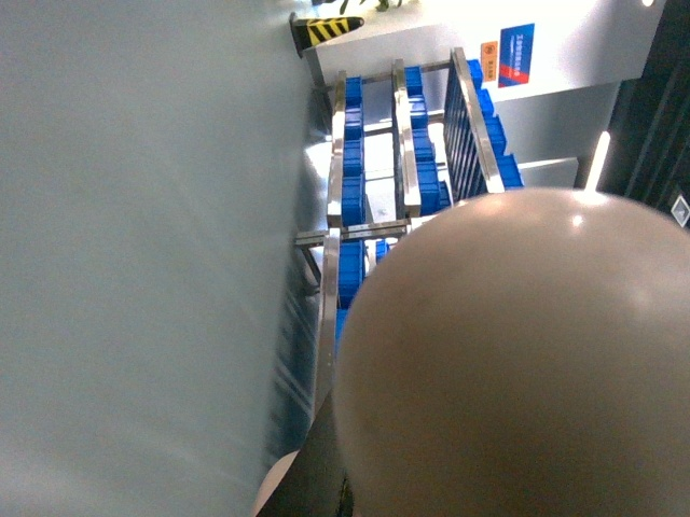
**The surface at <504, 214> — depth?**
The depth is 0.082 m.

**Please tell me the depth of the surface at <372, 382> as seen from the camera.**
0.078 m, roughly.

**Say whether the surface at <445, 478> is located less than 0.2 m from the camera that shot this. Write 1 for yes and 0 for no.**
1

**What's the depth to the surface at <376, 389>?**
That's 0.077 m.

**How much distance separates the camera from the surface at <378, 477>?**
Approximately 0.075 m.

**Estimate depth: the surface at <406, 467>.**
0.072 m from the camera.

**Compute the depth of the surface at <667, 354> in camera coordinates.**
Close to 0.064 m.

